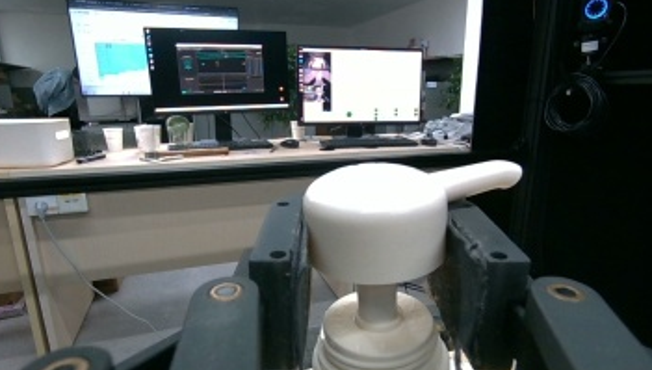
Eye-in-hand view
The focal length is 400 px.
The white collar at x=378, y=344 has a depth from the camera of 3.6 inches.
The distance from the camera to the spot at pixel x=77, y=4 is 138.4 inches.
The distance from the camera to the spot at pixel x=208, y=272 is 88.0 inches.
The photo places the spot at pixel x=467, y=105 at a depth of 102.2 inches.
